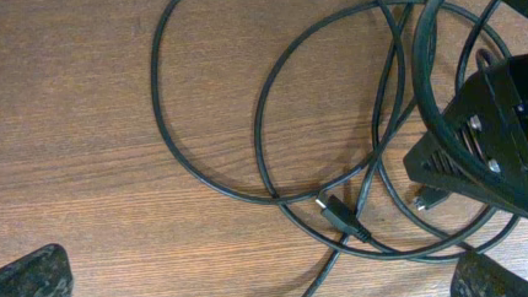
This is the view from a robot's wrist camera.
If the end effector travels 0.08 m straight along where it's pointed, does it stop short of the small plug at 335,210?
yes
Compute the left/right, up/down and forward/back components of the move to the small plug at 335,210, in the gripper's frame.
right by 0.053 m / down by 0.127 m / forward by 0.189 m
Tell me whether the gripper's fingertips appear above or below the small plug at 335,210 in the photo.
below
